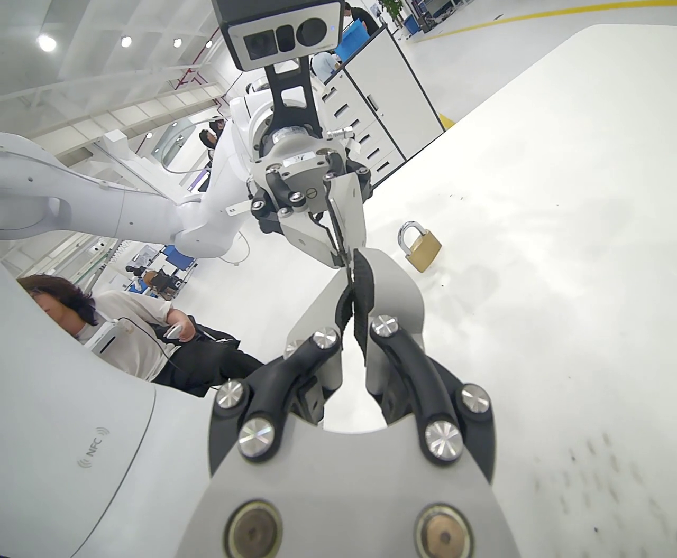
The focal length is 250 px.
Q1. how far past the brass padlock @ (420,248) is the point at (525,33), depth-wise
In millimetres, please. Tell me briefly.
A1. Close to 2071 millimeters.

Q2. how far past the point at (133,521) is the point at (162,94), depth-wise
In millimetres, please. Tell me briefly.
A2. Close to 5185 millimeters.

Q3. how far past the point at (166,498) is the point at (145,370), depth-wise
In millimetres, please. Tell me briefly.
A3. Close to 780 millimeters.

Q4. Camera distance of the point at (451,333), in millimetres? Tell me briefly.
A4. Its depth is about 238 millimeters.

